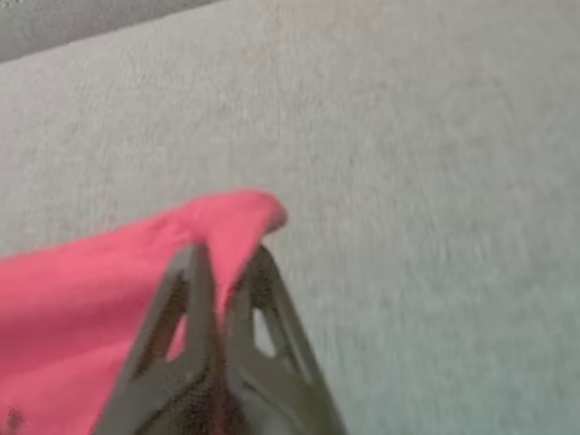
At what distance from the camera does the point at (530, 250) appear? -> 172 millimeters
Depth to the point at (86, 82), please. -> 273 millimeters
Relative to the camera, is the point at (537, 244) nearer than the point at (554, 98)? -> yes
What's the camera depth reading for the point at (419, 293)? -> 170 millimeters
